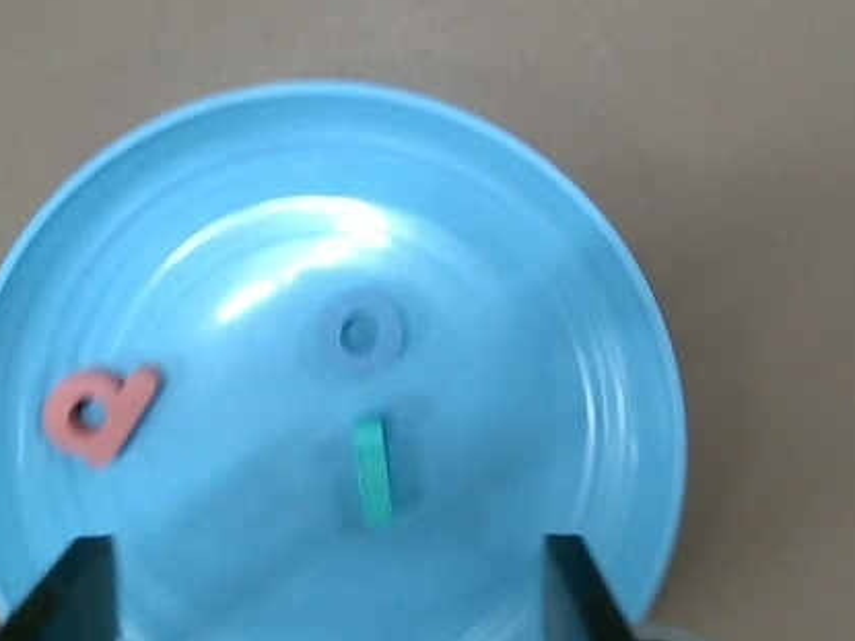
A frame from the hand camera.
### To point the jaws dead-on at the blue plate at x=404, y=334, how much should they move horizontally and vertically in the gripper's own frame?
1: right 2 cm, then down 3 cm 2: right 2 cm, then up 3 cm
2

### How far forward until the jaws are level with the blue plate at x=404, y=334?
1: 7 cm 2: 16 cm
1

